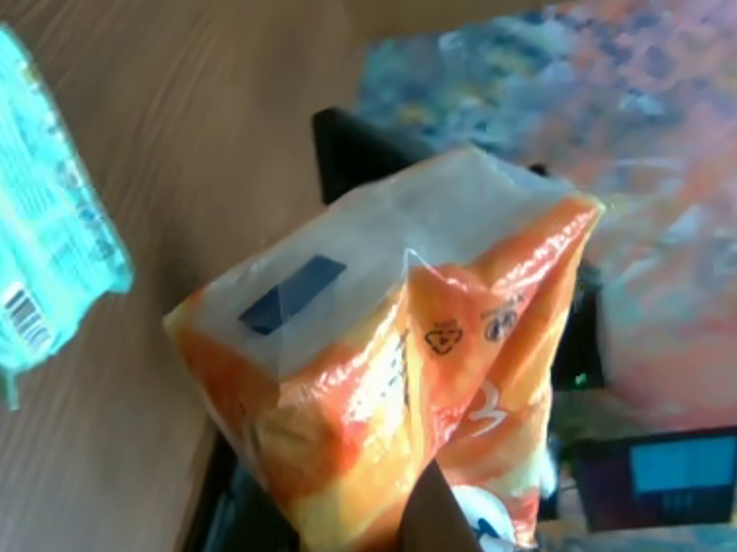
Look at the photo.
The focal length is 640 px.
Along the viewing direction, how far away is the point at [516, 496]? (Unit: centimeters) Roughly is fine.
about 11 centimeters
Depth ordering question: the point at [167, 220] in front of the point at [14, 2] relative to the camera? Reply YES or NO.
NO
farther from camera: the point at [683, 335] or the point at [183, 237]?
the point at [683, 335]
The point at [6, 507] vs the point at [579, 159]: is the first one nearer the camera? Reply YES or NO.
YES
